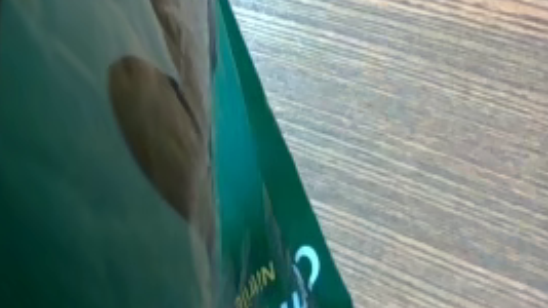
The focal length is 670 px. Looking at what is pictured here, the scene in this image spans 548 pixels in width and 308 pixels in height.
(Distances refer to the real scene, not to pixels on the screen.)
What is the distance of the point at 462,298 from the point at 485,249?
1.9 cm

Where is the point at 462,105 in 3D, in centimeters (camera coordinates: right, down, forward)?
(6.8, -1.8, 25.4)

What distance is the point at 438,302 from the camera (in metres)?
0.254

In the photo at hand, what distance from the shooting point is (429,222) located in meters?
0.255

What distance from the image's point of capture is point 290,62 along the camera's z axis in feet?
0.900

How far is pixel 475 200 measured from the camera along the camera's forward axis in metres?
0.251

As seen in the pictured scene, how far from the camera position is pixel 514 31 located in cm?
25.0

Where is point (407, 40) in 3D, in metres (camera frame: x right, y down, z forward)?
(0.050, -0.044, 0.261)

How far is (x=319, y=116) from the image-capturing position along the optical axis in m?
0.270

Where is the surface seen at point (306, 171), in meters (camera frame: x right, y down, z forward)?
(0.012, 0.007, 0.270)

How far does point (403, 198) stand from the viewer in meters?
0.259

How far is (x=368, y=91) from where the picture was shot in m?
0.264

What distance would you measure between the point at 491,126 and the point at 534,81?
0.021 m

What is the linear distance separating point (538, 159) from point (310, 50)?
9.2 cm

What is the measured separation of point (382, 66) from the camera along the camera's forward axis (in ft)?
0.863
